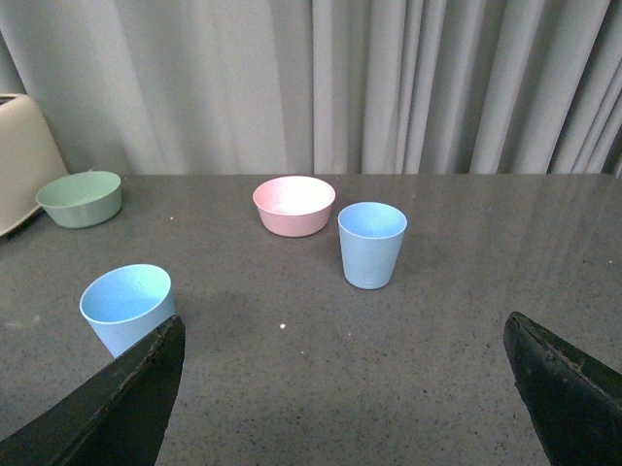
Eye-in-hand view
Would you say the blue cup @ x=372, y=227 is wider than 90 mm?
Answer:
No
How long is the blue cup @ x=372, y=227 physically? Answer in millimetres. Reply in plain English.
Answer:
It comes to about 104 mm.
Next, the distance between the blue cup @ x=372, y=227 and the toaster @ x=31, y=162. Answer in millimetres. Reply in plain English.
Answer:
Around 557 mm.
